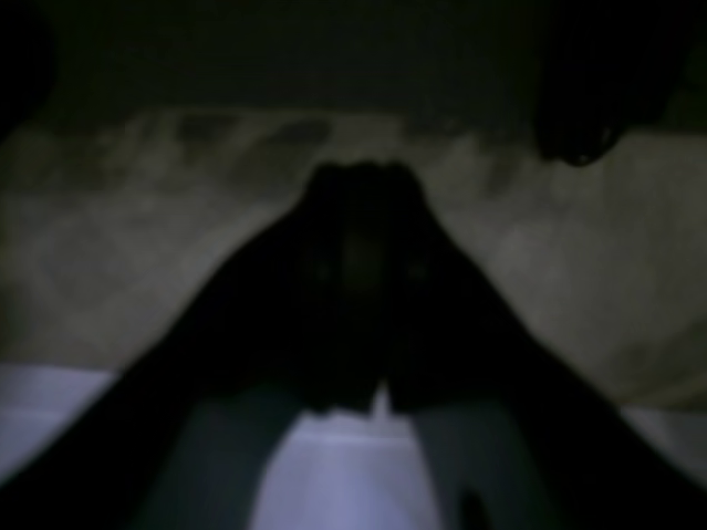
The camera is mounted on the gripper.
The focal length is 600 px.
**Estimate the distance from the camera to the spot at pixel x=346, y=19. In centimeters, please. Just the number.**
53.8

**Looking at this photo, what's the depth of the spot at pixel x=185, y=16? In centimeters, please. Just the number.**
54.8

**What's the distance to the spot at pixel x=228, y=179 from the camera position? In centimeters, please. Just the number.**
70.6

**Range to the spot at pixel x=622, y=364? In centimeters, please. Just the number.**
93.1

